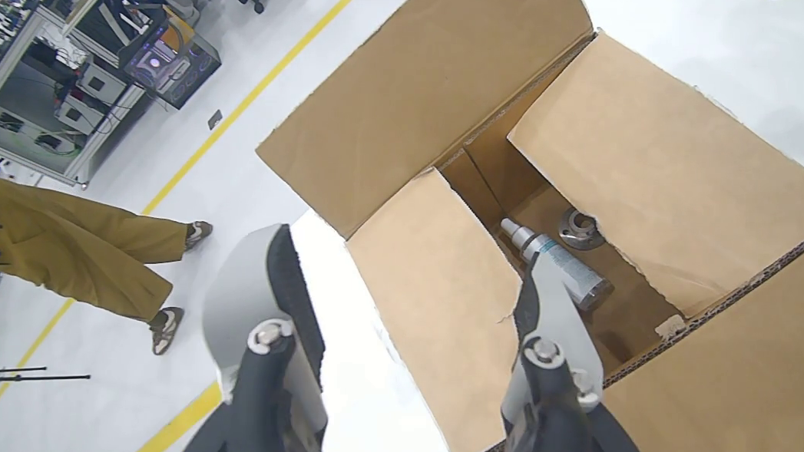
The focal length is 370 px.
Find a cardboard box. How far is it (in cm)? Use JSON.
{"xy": [485, 105], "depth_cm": 33.9}
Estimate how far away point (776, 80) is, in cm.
37.6
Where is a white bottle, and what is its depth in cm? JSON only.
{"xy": [588, 288], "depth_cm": 37.0}
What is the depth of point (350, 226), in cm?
37.5
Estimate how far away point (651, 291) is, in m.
0.374
